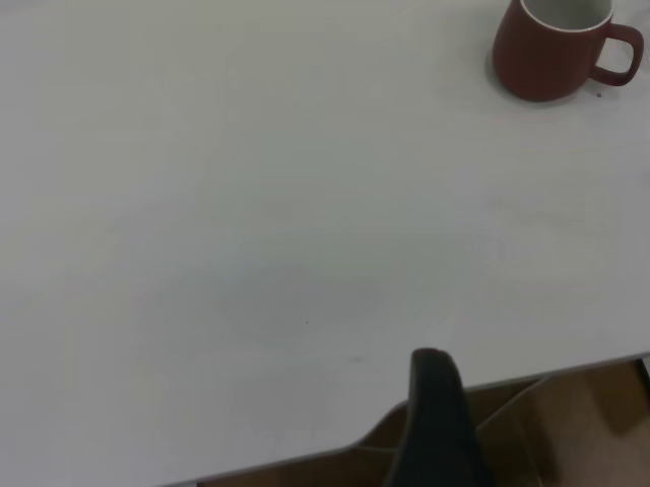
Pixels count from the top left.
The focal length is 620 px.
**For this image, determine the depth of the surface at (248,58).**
It's 23.3 inches away.

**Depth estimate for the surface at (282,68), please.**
Approximately 23.1 inches.

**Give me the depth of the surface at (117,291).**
19.3 inches or so.

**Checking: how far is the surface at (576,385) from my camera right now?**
I'd say 51.6 inches.

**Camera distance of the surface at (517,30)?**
It's 20.7 inches away.

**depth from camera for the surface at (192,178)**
About 21.0 inches.

